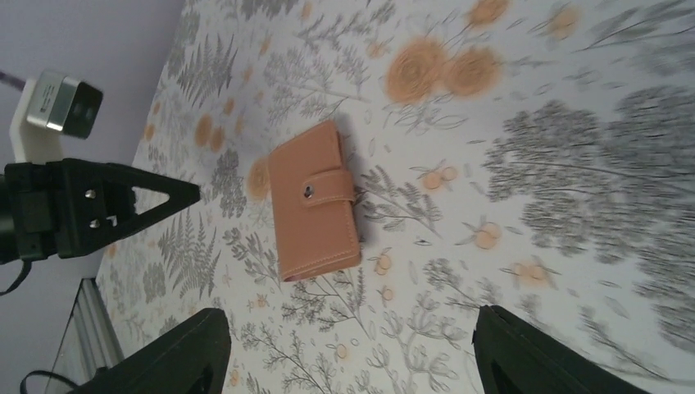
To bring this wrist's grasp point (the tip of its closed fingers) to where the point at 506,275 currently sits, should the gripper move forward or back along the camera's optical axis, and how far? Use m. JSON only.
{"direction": "forward", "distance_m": 0.085}

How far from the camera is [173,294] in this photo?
409 mm

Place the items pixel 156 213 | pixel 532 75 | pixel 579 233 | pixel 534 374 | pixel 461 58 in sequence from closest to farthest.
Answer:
pixel 534 374, pixel 579 233, pixel 532 75, pixel 461 58, pixel 156 213

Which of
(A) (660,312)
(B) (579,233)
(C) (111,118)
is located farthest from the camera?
(C) (111,118)

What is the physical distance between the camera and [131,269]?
0.50 m

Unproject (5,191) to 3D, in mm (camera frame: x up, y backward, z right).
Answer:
(6, -234, -231)

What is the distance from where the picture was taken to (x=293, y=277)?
26.1 cm

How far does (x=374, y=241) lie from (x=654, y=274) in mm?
143

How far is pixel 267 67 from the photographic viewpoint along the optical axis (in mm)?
356

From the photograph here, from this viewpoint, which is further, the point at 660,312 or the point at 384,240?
the point at 384,240

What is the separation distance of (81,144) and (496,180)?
2.027 feet

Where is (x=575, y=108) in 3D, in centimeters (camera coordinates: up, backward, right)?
(4.5, -17.1, 11.1)

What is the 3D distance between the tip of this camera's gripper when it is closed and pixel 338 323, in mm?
159

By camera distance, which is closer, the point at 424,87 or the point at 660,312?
the point at 660,312

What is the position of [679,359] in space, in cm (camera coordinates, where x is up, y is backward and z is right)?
(-6.2, -13.5, 12.8)

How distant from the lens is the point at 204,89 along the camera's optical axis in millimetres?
442

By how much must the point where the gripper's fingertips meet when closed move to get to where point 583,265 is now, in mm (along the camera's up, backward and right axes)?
(4, -64, 105)

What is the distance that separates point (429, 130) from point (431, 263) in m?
0.08

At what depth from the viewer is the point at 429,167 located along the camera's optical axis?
0.22 metres

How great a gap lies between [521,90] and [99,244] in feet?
0.94

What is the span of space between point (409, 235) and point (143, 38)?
55.6cm

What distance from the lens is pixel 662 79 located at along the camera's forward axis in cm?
15.1

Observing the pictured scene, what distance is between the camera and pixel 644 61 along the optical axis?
6.16 inches

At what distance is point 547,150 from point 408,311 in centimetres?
11.8

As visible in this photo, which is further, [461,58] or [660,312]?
[461,58]

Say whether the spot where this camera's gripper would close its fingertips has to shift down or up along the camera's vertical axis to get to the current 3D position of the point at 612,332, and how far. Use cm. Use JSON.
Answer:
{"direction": "down", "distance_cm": 2.2}

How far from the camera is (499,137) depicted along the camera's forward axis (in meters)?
0.19
